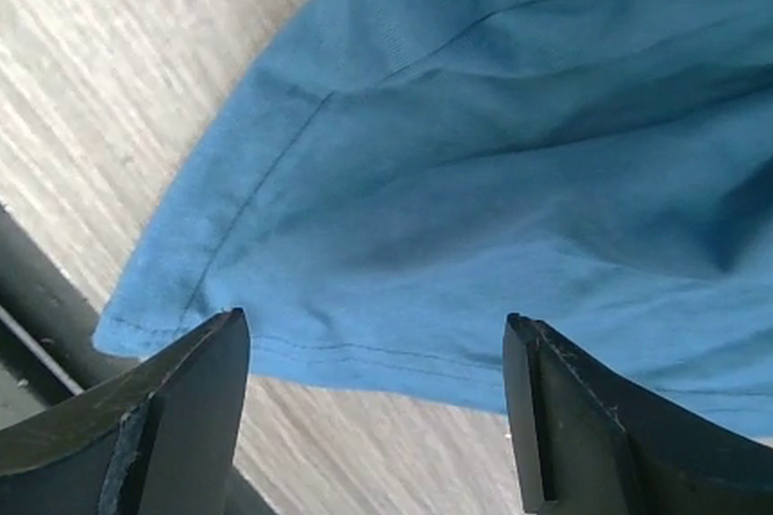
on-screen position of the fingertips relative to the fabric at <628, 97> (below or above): below
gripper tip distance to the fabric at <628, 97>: 76 mm
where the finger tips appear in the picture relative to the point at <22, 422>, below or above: above
